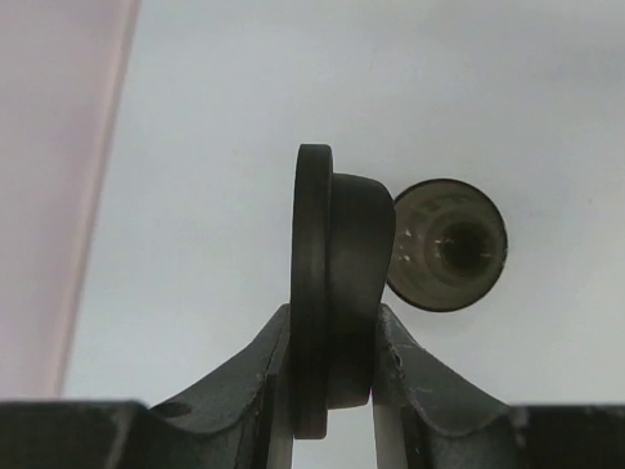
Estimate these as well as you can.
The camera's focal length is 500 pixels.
Distance of the surface at (552, 267) from the lens in millimetres? Roughly is fine. Tell me briefly.
378 millimetres or so.
Tell me which of the surface at (440, 356) and the surface at (284, 100) is more distant from the lens. Answer in a sentence.
The surface at (284, 100) is deeper.
camera to the surface at (211, 185) distance pls
In millimetres, please. Roughly is fine. Answer in a sentence.
I'd say 534 millimetres.
am i right that the surface at (481, 343) is further from camera than the surface at (284, 211)
Write 1 for yes and 0 for no.
0
Estimate the distance between the camera and the surface at (153, 285). In millimetres, please. Roughly is fine. Tell me briefly.
564 millimetres.
What's the spatial distance between the surface at (552, 267) and the surface at (211, 185) in millimetres? Roughly is fine. Tell me briefly.
roughly 339 millimetres
Please compute the straight-line distance between the surface at (284, 211) and the surface at (284, 100). In millimetres, please. Roughly is fine. Tell me briefly.
Estimated: 109 millimetres.
